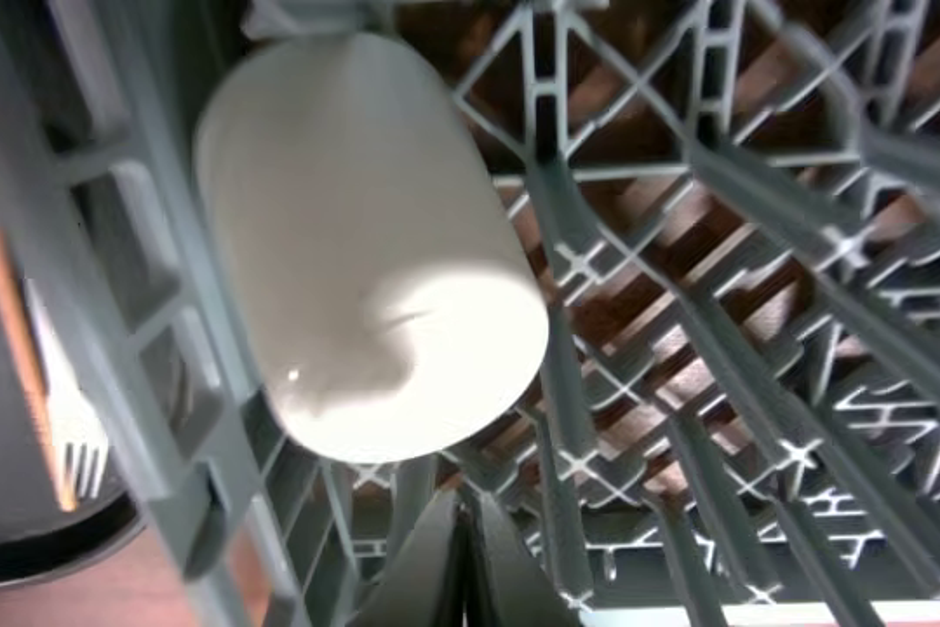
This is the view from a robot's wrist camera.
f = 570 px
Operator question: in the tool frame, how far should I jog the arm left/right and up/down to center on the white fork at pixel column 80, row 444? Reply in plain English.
You'd move 17.7 cm to the left and 9.1 cm down.

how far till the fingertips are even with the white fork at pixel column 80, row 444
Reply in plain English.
About 13.5 cm, forward only.

